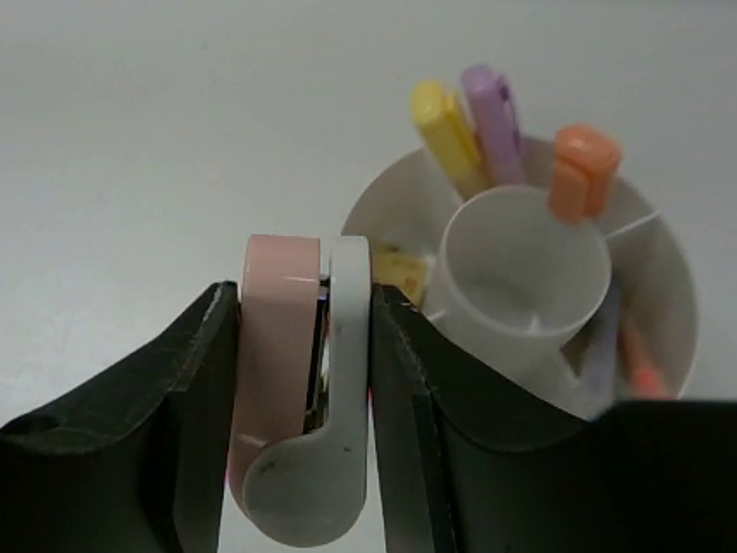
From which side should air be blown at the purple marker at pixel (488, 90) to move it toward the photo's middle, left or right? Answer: Right.
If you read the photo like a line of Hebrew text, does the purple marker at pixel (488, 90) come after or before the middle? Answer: Before.
